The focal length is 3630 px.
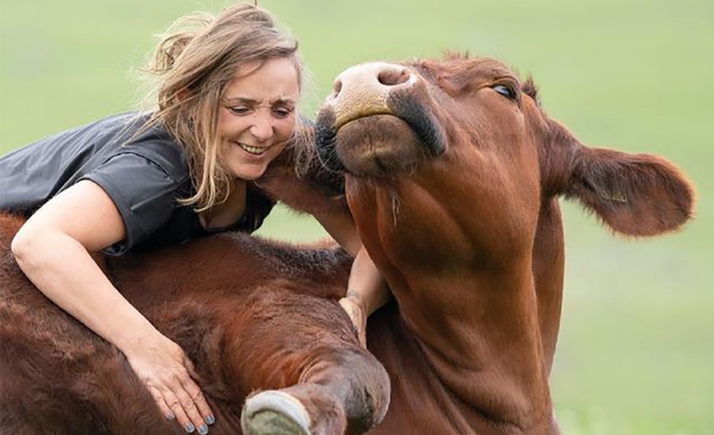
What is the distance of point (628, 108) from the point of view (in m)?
52.6

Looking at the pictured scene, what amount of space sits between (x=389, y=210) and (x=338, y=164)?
0.31m

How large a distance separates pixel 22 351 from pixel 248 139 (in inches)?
48.2

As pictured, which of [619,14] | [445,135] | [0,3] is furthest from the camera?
[619,14]

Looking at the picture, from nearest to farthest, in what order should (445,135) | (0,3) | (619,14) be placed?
(445,135), (0,3), (619,14)

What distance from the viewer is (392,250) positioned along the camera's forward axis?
11.2m

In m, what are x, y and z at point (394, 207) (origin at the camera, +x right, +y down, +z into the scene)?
(0.11, -0.03, 10.87)

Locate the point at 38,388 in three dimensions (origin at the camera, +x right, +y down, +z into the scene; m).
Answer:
(-0.99, 0.53, 11.29)

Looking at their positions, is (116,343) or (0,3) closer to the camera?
(116,343)

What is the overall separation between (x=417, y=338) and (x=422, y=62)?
1.03 metres

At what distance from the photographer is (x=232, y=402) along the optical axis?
1138 cm

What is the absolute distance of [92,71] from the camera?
54344mm

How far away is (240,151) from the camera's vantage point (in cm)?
1212

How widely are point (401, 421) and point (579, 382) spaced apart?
17.3 m

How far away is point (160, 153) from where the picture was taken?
12016 millimetres

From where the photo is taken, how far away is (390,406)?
11.8m

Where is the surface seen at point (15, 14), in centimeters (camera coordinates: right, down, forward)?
(-545, -324, 5791)

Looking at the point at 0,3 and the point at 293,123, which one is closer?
the point at 293,123

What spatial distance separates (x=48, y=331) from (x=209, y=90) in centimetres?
116

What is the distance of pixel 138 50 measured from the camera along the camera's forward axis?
49.3 m

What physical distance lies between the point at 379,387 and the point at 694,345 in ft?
74.4

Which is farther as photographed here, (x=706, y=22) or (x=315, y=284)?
(x=706, y=22)

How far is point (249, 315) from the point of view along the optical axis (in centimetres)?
1141
